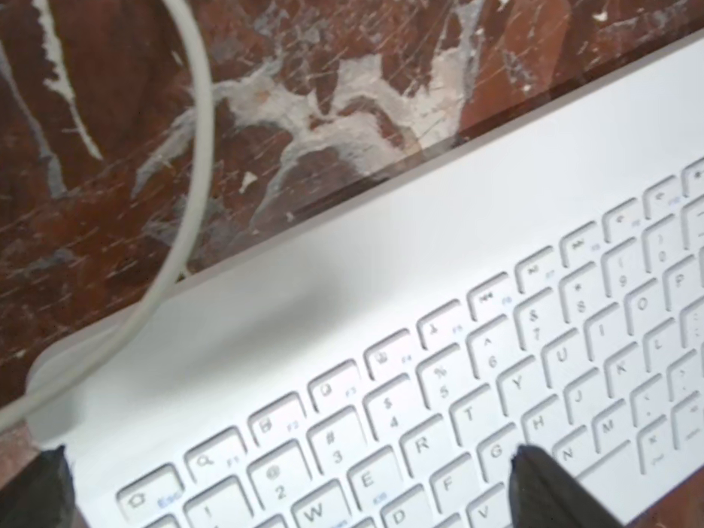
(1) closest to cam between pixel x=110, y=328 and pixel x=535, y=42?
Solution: The closer one is pixel x=110, y=328.
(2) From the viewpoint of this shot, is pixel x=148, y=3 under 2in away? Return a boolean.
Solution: False
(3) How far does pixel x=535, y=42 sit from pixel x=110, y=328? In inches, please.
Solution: 5.0in
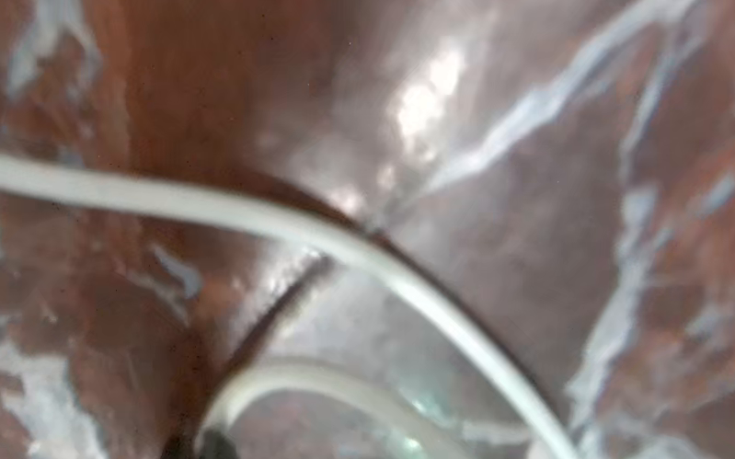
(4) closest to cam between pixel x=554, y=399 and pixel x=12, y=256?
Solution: The closer one is pixel x=12, y=256.
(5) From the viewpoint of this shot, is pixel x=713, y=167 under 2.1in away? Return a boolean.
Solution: False
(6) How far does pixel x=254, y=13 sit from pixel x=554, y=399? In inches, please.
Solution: 2.9in
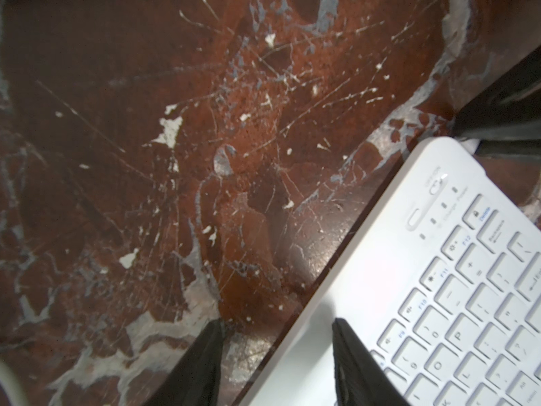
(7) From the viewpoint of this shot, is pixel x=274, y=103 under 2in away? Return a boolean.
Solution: False
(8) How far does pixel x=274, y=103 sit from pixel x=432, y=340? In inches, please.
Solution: 4.9in
